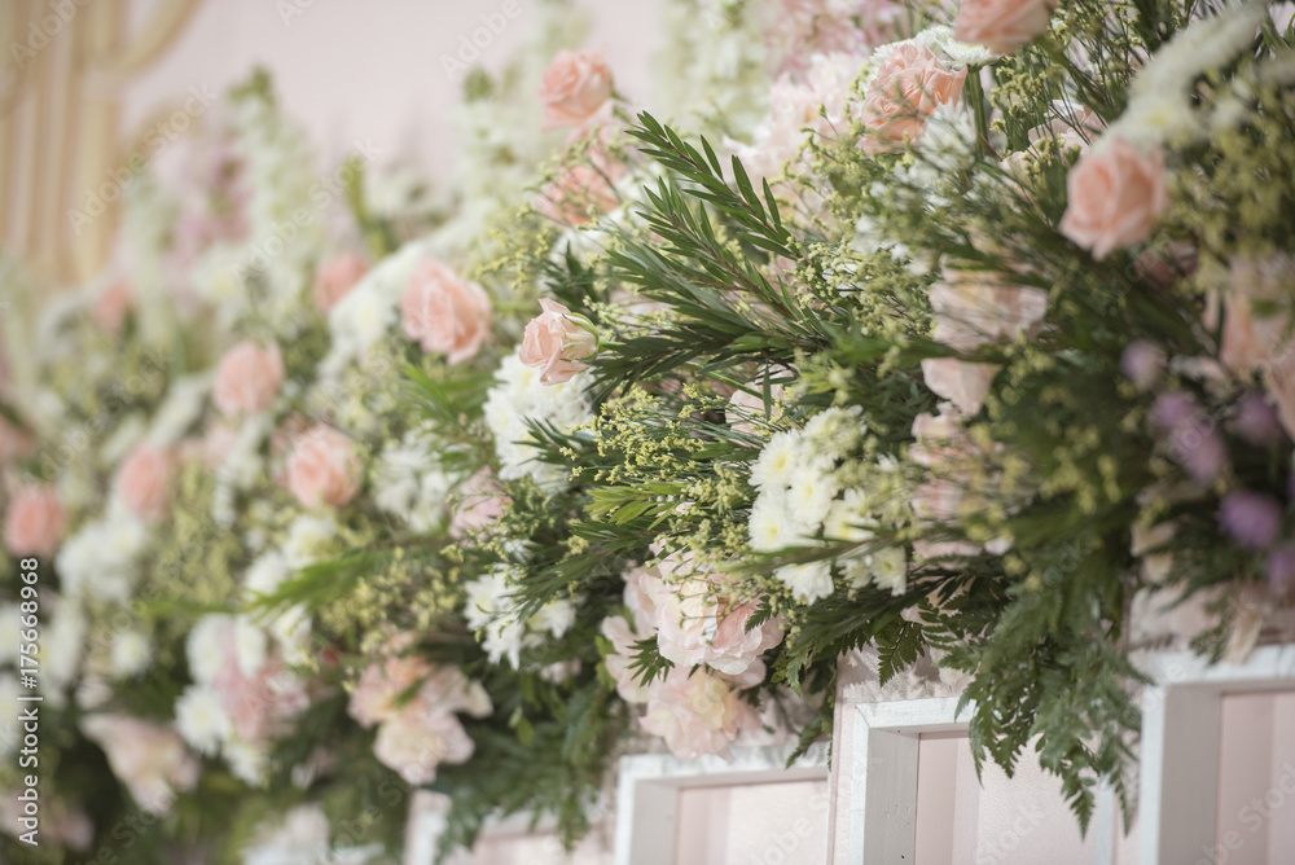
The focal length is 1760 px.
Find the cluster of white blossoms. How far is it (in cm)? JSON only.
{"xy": [819, 505], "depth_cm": 104.2}
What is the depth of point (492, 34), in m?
1.766
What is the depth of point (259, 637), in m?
1.519
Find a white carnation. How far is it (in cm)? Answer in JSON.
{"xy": [535, 408], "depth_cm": 123.9}
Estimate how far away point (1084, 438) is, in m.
0.922
